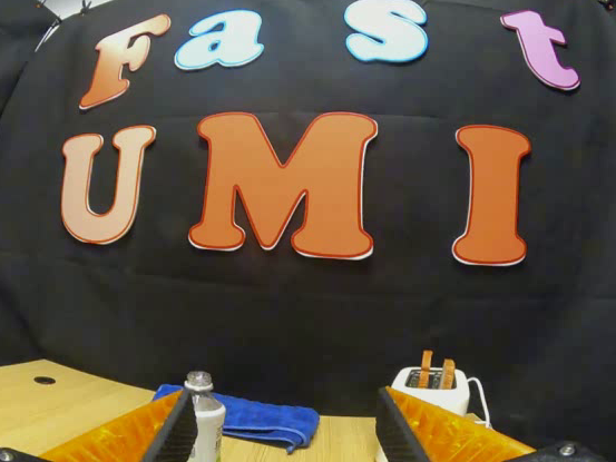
[request] If I drew a straight line from the surface at x=186, y=15 to the folded blue towel located at x=258, y=421, how long would it be? I need it in centimeters. Just the number.
[reply] 108.0
[request] How far is the folded blue towel located at x=258, y=421 from me, looking through this camera? I need it in centimeters. Just the number.
[reply] 51.2
[request] From where this photo was taken, how far away is the surface at x=186, y=15? I need it in centimeters. Just the number.
[reply] 75.8
